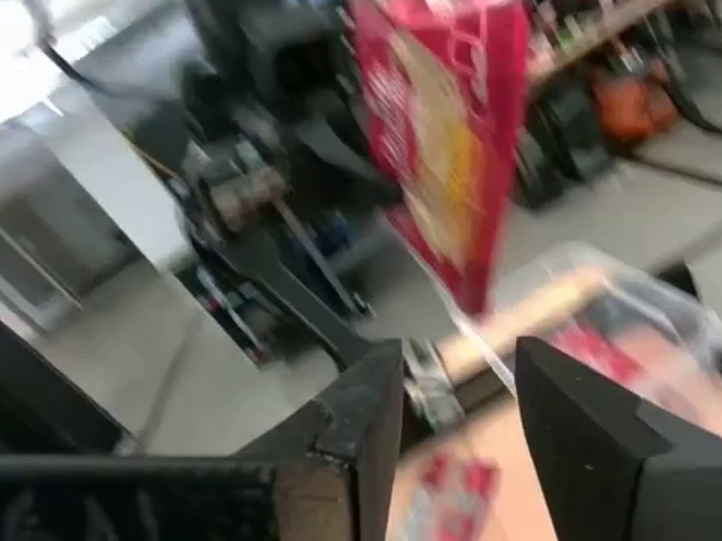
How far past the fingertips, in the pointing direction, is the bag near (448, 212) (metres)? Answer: 0.110 metres.
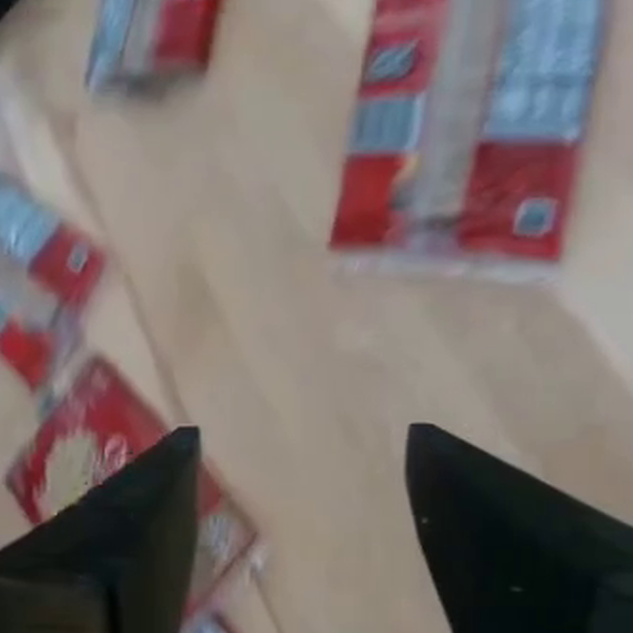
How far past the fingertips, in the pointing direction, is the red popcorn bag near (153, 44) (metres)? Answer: 0.334 metres.
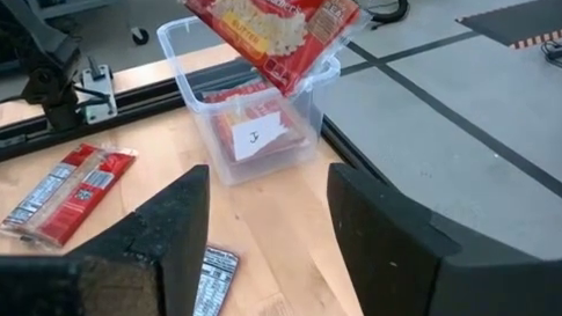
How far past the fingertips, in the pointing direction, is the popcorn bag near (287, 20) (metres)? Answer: 0.270 metres.
